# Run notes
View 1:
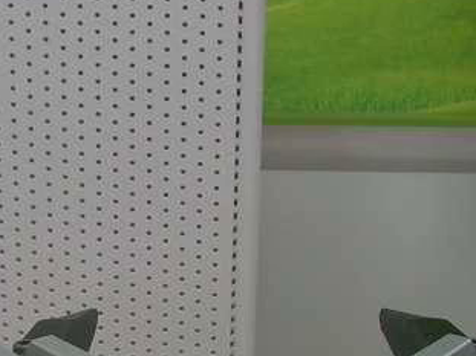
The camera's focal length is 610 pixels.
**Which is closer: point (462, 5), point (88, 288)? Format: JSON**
{"result": "point (88, 288)"}

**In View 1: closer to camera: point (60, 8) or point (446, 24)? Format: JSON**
{"result": "point (60, 8)"}

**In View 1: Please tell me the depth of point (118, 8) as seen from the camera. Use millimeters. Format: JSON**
{"result_mm": 577}

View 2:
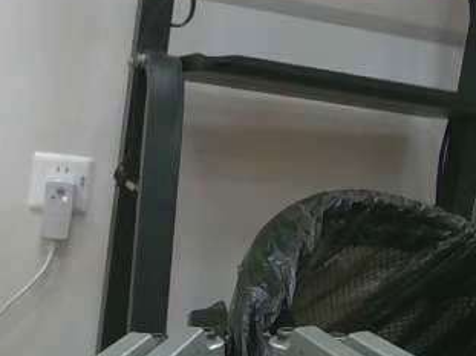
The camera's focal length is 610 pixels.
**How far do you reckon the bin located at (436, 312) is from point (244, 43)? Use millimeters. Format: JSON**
{"result_mm": 717}

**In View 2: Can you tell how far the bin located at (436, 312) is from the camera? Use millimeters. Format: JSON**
{"result_mm": 285}

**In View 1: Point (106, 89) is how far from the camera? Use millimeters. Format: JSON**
{"result_mm": 590}

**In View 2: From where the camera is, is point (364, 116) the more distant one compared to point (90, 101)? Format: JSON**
{"result": true}

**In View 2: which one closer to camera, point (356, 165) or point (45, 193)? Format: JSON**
{"result": "point (45, 193)"}

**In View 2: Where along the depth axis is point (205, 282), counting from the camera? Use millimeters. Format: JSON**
{"result_mm": 979}

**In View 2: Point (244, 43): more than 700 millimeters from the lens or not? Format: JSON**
{"result": true}

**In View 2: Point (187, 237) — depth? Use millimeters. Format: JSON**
{"result_mm": 956}

